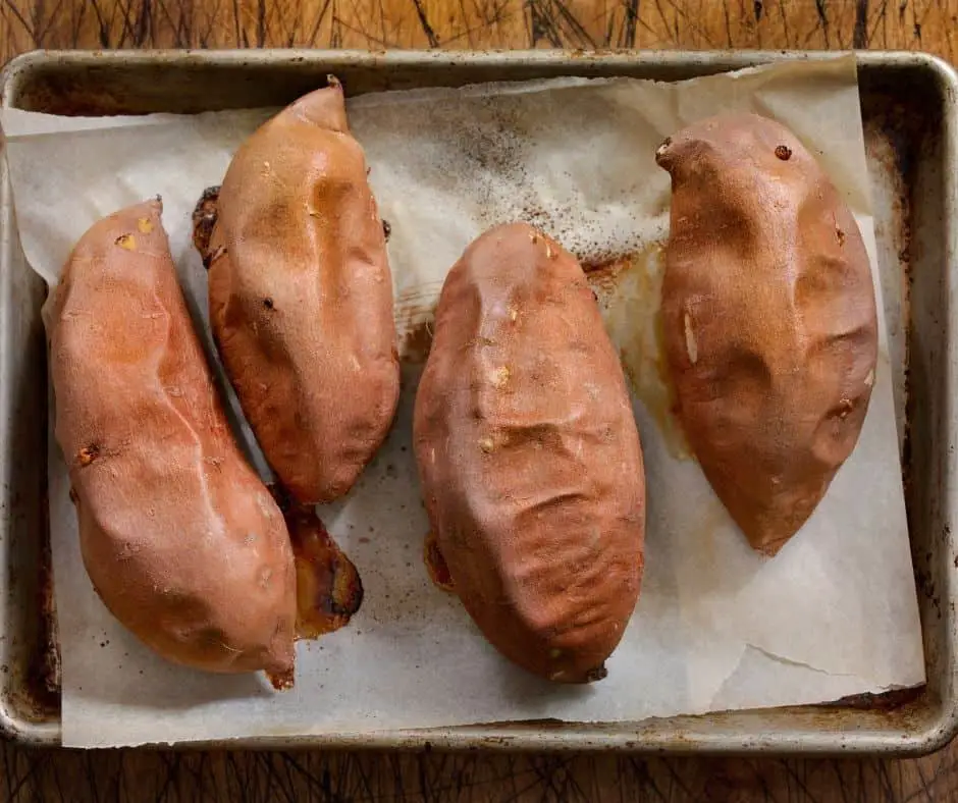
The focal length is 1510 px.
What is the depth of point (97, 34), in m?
0.559
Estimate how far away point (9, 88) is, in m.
0.532
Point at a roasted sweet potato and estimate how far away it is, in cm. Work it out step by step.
Position in the image: (164, 461)
Edges: (91, 228), (229, 668)
Span in the image = sqrt((229 - 91)^2 + (668 - 228)^2) = 461 px
Actual span ≈ 15.4 cm
Depth = focal length * actual span / span in the image = 1510 * 15.4 / 461 = 50.4 cm
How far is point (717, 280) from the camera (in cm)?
50.8
